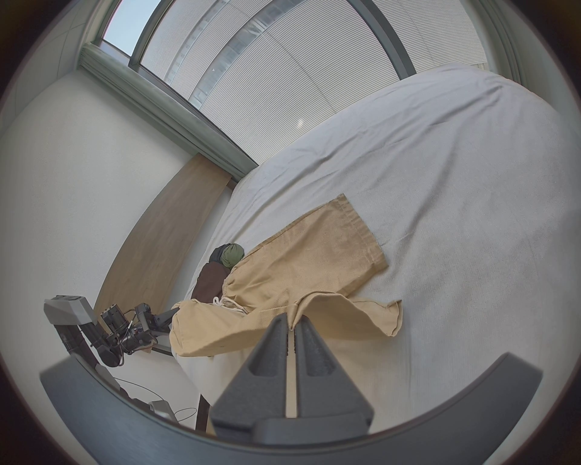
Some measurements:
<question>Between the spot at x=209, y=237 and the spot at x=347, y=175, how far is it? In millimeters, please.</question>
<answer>I get 1085 mm.</answer>
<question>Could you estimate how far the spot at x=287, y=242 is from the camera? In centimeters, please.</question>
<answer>The camera is 44 cm from the spot at x=287, y=242.</answer>
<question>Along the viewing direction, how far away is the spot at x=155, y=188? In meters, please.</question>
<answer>I'd say 0.92 m.</answer>
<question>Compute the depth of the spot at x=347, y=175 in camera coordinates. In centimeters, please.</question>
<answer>The depth is 43 cm.</answer>
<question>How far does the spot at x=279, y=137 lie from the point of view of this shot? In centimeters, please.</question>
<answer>Depth: 115 cm.</answer>
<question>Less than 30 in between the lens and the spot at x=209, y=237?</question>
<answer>No</answer>
